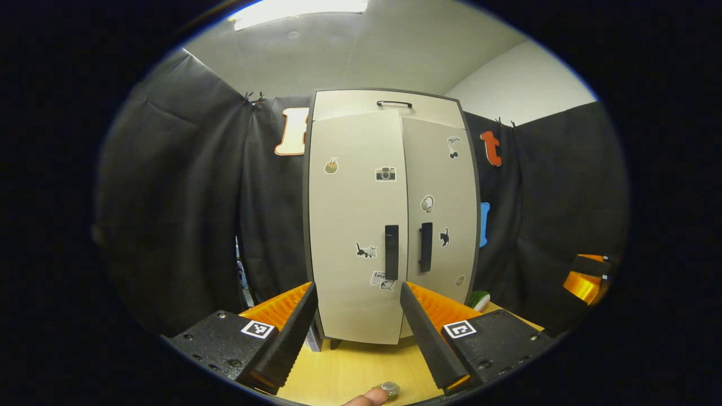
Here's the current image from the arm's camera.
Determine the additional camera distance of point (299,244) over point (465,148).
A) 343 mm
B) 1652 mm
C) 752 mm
A) 343 mm
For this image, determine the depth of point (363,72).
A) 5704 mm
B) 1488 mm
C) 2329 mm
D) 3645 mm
B) 1488 mm
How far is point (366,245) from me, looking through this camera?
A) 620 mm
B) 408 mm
B) 408 mm
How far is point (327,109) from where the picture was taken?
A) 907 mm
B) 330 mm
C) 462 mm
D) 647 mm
C) 462 mm
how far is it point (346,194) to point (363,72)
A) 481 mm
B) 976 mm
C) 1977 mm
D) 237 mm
C) 1977 mm
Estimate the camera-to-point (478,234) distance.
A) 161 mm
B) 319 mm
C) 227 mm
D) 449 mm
D) 449 mm
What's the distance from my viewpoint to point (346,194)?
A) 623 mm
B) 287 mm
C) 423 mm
C) 423 mm
